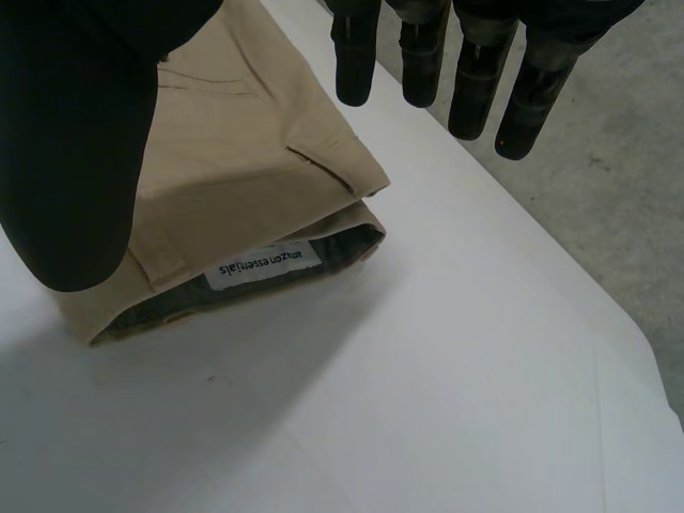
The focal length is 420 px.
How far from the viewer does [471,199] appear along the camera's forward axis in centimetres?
55.0

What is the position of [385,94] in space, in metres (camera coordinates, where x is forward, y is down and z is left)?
(0.575, -0.217, -0.064)

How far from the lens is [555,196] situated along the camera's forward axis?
0.59 meters

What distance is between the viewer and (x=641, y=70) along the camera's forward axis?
49.9 centimetres

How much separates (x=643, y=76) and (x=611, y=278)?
26.8 cm

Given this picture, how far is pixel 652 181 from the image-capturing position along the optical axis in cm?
53.3

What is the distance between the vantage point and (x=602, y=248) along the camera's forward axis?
58.9 centimetres

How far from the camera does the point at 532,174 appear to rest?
596mm

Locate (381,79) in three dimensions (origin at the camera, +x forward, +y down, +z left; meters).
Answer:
(0.591, -0.244, -0.060)

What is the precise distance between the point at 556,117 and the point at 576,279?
0.729 feet

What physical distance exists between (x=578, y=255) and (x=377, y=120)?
35.4 centimetres

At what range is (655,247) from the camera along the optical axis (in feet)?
1.83

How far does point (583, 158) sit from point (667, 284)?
8.18 inches

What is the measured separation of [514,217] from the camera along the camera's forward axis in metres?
0.58

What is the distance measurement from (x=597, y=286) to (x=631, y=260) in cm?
5.6

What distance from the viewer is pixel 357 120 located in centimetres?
49.7

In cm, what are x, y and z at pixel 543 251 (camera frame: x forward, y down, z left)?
(57.5, -0.2, -28.1)

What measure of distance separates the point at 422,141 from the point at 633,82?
0.849 feet
